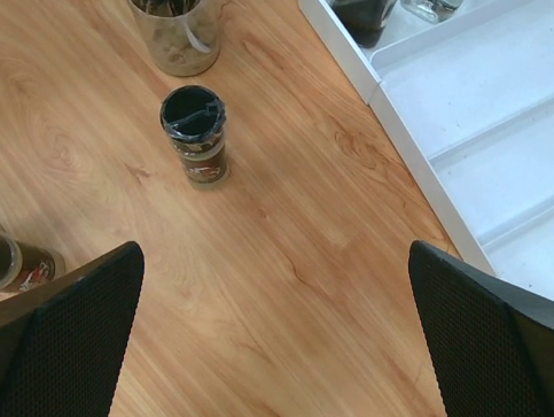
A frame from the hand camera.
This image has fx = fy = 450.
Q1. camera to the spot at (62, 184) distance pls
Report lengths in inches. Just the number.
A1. 14.7

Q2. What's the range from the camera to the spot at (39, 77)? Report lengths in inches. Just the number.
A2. 15.6

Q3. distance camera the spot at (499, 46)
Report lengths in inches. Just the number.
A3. 16.6

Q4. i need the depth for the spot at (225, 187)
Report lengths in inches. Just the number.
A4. 15.0

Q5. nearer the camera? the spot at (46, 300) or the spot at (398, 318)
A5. spot at (46, 300)

